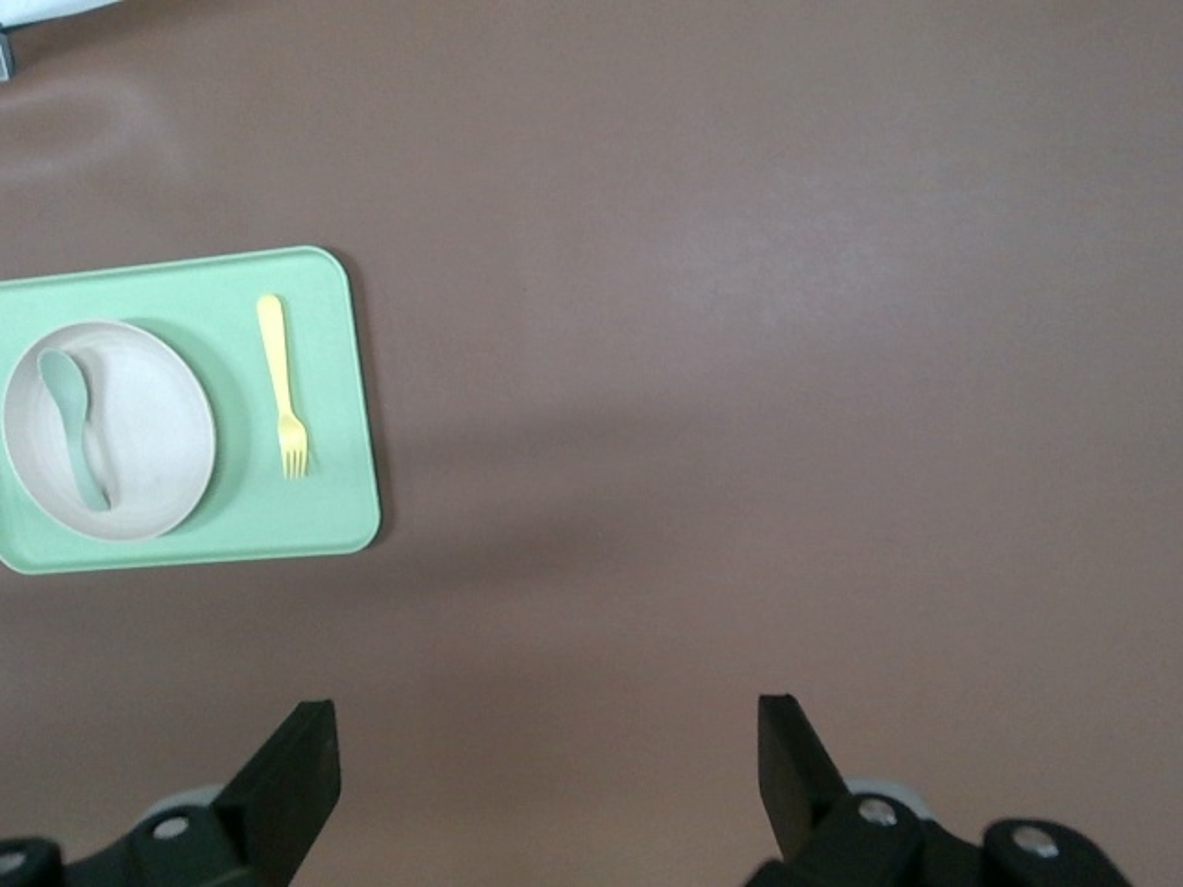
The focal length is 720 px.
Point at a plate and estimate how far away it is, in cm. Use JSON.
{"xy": [150, 429], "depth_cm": 63.8}
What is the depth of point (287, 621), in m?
0.659
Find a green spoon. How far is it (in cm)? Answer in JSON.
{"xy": [63, 377], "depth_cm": 61.5}
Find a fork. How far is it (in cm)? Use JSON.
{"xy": [292, 435], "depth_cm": 62.5}
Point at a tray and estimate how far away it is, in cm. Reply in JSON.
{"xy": [252, 516], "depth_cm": 64.2}
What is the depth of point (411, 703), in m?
0.659
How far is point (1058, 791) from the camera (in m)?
0.611
